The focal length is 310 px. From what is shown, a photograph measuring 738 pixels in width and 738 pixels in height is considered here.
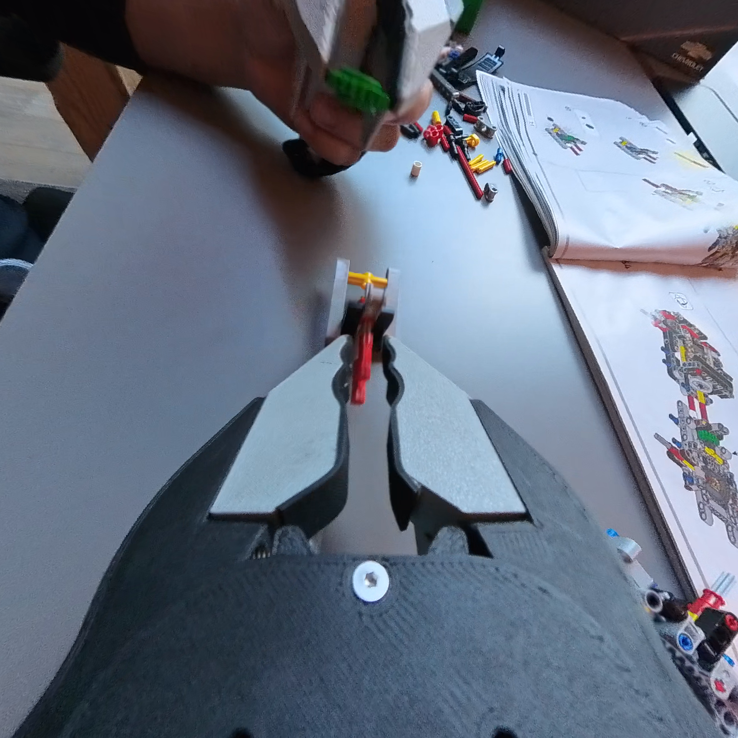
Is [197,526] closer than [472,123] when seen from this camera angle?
Yes

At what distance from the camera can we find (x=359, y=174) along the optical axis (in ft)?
0.823

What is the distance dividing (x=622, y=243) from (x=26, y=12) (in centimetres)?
49.0

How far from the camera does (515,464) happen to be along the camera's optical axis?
0.075 m

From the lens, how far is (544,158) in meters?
0.289

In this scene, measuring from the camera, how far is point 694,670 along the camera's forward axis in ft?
0.394

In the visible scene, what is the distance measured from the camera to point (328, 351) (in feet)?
0.387

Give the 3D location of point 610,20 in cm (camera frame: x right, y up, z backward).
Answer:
(35.9, 52.0, -46.1)

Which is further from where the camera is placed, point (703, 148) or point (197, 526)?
point (703, 148)

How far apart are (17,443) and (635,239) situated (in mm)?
398

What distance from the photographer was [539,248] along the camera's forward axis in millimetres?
249

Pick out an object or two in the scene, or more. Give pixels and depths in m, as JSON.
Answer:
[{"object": "table", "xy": [200, 279], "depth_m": 0.186}]

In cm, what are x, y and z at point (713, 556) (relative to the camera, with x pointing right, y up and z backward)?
(18.2, -9.9, -16.3)

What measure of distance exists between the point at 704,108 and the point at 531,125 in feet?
1.060

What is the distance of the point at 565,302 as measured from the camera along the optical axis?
0.226 meters

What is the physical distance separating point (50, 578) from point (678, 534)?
29.1cm

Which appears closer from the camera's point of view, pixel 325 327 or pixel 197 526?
pixel 197 526

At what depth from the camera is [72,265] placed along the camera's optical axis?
0.176 meters
